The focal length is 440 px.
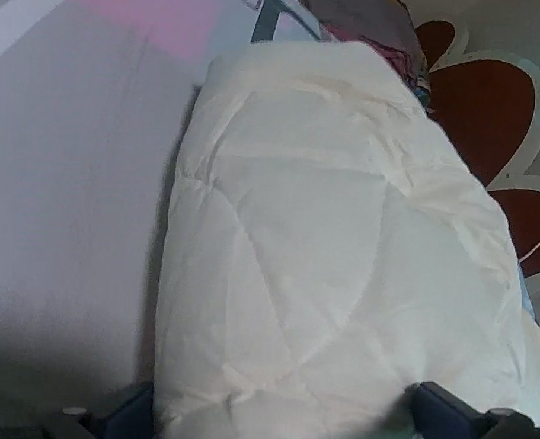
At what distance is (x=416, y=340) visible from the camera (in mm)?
155

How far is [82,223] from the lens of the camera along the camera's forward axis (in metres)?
0.17

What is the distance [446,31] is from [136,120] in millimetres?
1863

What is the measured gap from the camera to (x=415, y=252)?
18.1 centimetres

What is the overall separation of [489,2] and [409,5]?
0.38 meters

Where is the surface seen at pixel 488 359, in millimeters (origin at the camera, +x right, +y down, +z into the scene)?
(92, 57, 164)

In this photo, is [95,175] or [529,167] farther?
[529,167]

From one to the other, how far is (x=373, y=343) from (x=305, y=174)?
76 millimetres

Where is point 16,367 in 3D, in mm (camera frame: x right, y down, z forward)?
(-86, 47, 126)

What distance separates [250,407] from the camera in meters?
0.13

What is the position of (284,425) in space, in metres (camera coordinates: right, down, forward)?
(0.004, 0.064, 0.128)

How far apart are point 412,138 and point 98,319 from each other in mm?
176

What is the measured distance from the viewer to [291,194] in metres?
0.18

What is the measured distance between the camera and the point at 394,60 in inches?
53.89

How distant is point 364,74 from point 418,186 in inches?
2.95

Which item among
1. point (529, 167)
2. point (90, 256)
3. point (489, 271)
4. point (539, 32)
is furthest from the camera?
point (539, 32)

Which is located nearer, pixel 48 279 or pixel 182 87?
pixel 48 279

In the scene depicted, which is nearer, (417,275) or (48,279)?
(48,279)

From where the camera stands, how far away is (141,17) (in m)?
0.27

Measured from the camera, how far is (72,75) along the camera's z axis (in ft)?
0.66

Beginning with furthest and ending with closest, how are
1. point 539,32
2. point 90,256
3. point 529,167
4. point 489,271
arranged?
point 539,32 > point 529,167 > point 489,271 > point 90,256

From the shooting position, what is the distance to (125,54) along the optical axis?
239 mm

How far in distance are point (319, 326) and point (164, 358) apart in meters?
0.06
